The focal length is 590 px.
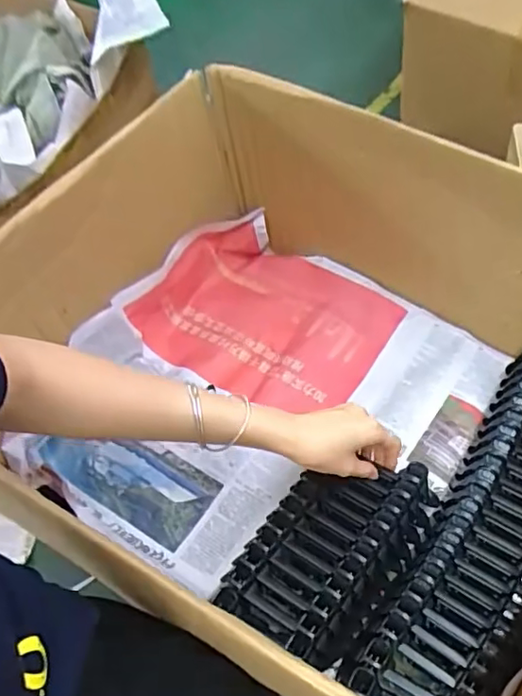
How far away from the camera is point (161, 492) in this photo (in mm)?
719

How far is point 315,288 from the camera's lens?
2.853ft

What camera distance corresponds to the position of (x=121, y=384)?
1.633ft

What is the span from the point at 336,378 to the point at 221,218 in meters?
0.273

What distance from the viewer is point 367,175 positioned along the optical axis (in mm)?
745

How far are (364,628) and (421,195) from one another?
496 millimetres

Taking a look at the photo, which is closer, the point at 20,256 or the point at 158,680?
the point at 158,680

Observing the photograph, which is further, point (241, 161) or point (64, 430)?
point (241, 161)

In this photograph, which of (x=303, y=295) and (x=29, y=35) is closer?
(x=303, y=295)

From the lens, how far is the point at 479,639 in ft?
1.574

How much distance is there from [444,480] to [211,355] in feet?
1.185

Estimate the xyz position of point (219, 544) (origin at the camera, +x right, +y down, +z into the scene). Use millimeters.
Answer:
(-48, 232, 672)

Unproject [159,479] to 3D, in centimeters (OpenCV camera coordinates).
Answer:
(-12.1, 16.6, 73.1)

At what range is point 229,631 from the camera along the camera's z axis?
1.198 feet

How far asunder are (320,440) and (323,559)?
13.2cm

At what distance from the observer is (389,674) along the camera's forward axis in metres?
0.481

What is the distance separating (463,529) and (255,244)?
52.8 cm

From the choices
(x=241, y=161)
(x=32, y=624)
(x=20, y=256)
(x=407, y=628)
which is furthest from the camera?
(x=241, y=161)

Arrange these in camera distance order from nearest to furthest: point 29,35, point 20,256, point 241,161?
point 20,256
point 241,161
point 29,35

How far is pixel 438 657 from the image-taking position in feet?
1.575

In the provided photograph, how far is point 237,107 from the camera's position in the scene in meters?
0.785

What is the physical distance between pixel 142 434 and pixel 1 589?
193mm

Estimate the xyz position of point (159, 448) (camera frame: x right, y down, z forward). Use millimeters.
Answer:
(-122, 131, 753)
